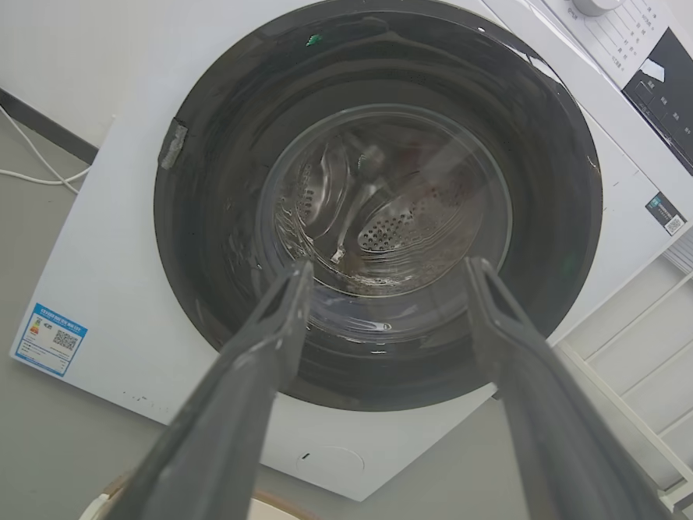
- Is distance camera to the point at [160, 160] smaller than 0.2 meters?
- no
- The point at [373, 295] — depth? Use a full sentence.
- In camera coordinates, the point at [373, 295] has a depth of 0.558 meters.
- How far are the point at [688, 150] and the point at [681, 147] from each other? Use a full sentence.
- As the crow flies, the point at [688, 150] to the point at [681, 147] is 0.012 meters.
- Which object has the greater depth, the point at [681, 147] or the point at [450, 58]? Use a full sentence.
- Ranking the point at [681, 147] and the point at [450, 58] by depth, the farther comes out as the point at [681, 147].
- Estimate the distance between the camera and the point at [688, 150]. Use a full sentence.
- Measured from the camera, the point at [688, 150] is 0.403 meters away.
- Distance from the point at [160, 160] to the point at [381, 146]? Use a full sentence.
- As the crow flies, the point at [381, 146] to the point at [160, 160] is 0.232 meters.
